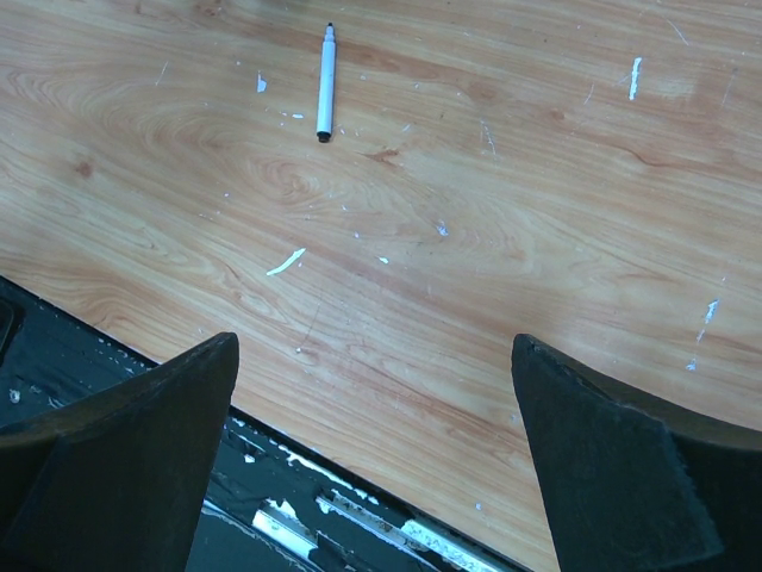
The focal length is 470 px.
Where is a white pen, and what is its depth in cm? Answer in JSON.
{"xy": [329, 44], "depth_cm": 32.5}
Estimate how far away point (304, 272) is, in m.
0.32
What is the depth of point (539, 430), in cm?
12.4
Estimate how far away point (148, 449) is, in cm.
9.2
